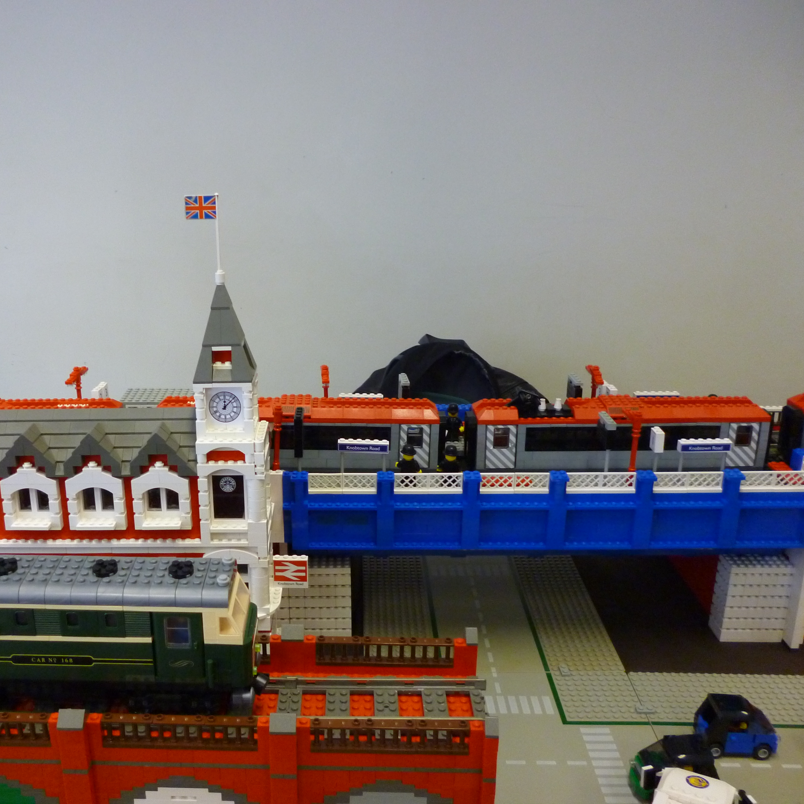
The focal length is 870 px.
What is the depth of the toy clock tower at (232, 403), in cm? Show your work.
Edges: (221, 281), (230, 548)
Physical size ~ 22.8 cm
Size in the image = sqrt((230 - 221)**2 + (548 - 281)**2) = 267 px
Distance from the camera = focal length * physical size / size in the image = 870 * 22.8 / 267 = 74.3 cm
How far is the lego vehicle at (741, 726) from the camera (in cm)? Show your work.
Edges: (693, 727), (774, 727)
Physical size ~ 7.0 cm
Size in the image = 774 - 693 = 81 px
Distance from the camera = focal length * physical size / size in the image = 870 * 7.0 / 81 = 75.2 cm
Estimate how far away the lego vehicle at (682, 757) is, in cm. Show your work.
Edges: (628, 783), (711, 753)
Physical size ~ 7.0 cm
Size in the image = sqrt((711 - 628)**2 + (783 - 753)**2) = 88 px
Distance from the camera = focal length * physical size / size in the image = 870 * 7.0 / 88 = 69.2 cm
